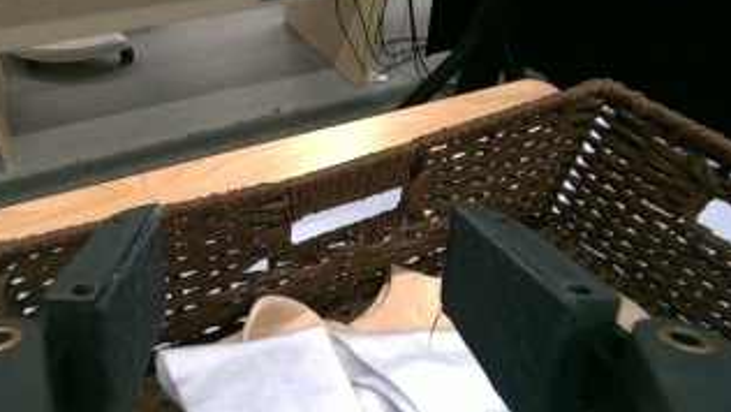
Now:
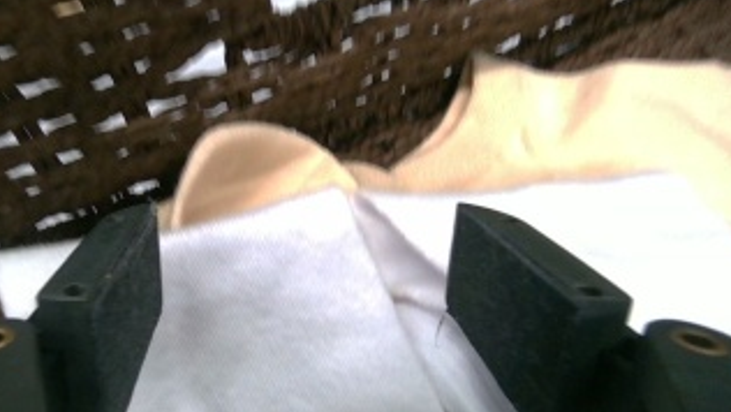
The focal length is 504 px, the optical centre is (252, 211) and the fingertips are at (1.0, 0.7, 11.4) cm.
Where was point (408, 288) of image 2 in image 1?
[357, 377]
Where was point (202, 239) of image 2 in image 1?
[260, 345]
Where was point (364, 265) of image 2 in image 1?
[336, 363]
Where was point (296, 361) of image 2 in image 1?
[304, 406]
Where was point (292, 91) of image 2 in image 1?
[298, 280]
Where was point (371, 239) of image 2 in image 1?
[339, 354]
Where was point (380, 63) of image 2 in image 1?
[341, 268]
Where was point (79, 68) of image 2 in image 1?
[208, 266]
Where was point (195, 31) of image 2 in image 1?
[256, 252]
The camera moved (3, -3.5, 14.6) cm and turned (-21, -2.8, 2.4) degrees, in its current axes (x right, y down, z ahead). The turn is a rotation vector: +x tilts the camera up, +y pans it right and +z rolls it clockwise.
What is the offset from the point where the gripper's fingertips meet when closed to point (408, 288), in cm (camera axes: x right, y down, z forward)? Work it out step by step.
Same point in image 1: (357, 377)
Lens distortion: small
Without the rotation = (357, 377) rotated by (21, 2.8, -2.4) degrees = (380, 183)
Shift in y = 183 − 288 = -105 px
Pixels from centre = 183 − 211 = -28 px
Depth = (focal length × move down − pixels from centre × move ahead) / shift = (504 × (-3.5) − (-28) × 14.6) / (-105) = (-1764 − (-408.8)) / (-105) = -1355.2 / (-105) = 12.9 cm
Right of the camera = (x − centre x) × depth / focal length = (408 − 252) × 12.9 / 504 = 4.0 cm
Down from the camera = (y − centre y) × depth / focal length = (288 − 211) × 12.9 / 504 = 2.0 cm
Offset = (right, down, depth) − fingertips = (4.0, 2.0, 12.9) − (1.0, 0.7, 11.4) = (3.0, 1.3, 1.5) cm
Is that point where the fingertips would close? maybe
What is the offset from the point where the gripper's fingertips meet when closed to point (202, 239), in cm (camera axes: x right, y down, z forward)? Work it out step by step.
Same point in image 1: (260, 345)
Lens distortion: small
Without the rotation = (260, 345) rotated by (21, 2.8, -2.4) degrees = (286, 156)
Shift in x = 286 − 202 = 84 px
Pixels from centre = 286 − 252 = 34 px
Depth = (focal length × move right − pixels from centre × move ahead) / shift = (504 × 3 − 34 × 14.6) / 84 = (1512 − 496.4) / 84 = 1015.6 / 84 = 12.1 cm
Right of the camera = (x − centre x) × depth / focal length = (202 − 252) × 12.1 / 504 = -1.2 cm
Down from the camera = (y − centre y) × depth / focal length = (239 − 211) × 12.1 / 504 = 0.7 cm
Offset = (right, down, depth) − fingertips = (-1.2, 0.7, 12.1) − (1.0, 0.7, 11.4) = (-2.2, 0.0, 0.7) cm
Is that point where the fingertips would close? maybe
